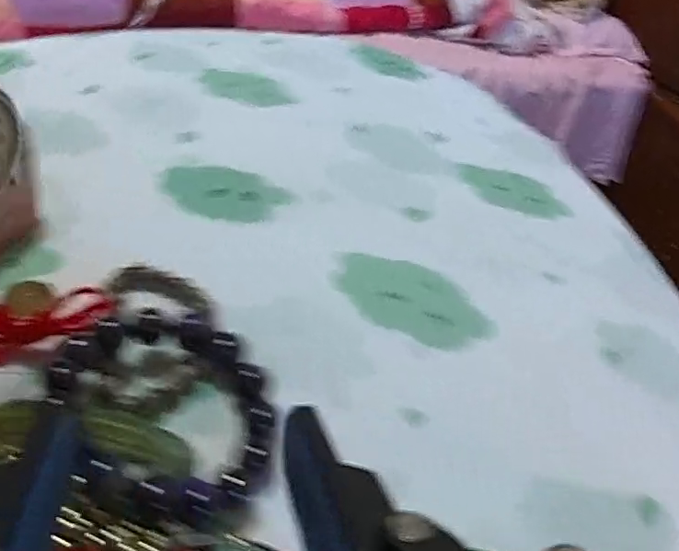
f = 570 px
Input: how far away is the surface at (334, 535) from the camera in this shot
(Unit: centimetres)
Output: It's roughly 8.4 cm from the lens.
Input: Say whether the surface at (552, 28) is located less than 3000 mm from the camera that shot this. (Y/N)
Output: Y
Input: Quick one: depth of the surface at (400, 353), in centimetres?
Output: Its depth is about 21.9 cm.
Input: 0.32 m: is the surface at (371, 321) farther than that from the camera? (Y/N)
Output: N
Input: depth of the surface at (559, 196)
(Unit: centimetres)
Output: The depth is 32.8 cm.
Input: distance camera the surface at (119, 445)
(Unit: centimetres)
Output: Roughly 14.7 cm from the viewpoint.
